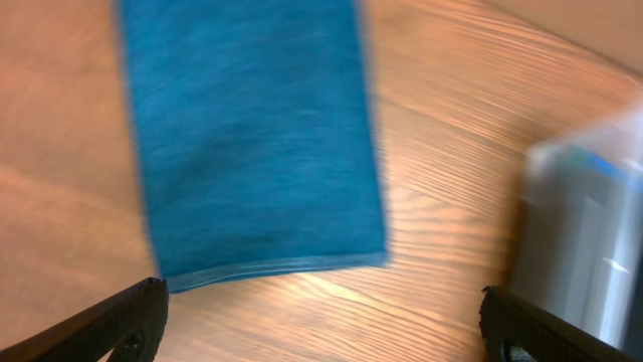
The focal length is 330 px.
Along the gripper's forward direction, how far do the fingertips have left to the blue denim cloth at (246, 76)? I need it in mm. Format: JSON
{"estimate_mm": 235}

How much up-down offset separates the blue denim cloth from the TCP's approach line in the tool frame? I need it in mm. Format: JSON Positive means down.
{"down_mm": -28}

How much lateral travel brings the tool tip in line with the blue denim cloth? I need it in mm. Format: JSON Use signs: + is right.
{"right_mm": -69}

